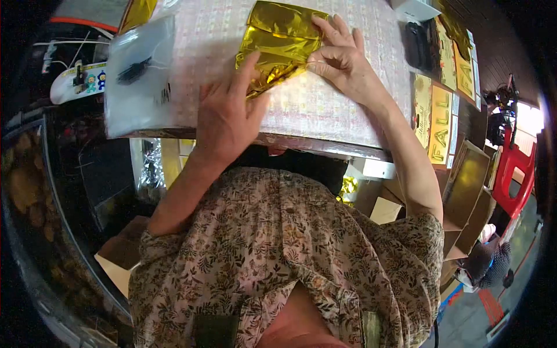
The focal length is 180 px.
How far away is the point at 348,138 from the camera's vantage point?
0.290 metres

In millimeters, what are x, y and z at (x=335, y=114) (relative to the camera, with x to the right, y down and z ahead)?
(104, -101, 282)

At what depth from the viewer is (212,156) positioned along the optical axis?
222 mm

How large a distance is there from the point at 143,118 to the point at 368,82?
0.414m

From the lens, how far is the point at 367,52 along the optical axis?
0.782ft

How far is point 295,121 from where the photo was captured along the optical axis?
0.957 feet

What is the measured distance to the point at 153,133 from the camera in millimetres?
300

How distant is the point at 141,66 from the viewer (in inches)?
9.69

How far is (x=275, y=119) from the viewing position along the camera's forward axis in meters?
0.292

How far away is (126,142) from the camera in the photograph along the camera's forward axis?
2.923 ft

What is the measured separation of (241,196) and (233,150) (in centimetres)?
9.9

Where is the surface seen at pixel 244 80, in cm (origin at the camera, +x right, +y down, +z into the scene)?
(-3.8, -11.6, 20.0)

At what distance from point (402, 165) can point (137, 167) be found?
1.387 m

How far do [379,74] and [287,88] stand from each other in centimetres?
17.8

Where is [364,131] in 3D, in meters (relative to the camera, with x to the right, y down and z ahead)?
(0.160, -0.074, 0.285)

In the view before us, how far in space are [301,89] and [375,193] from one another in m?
0.897

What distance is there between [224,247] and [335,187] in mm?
424

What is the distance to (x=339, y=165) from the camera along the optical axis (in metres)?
0.531
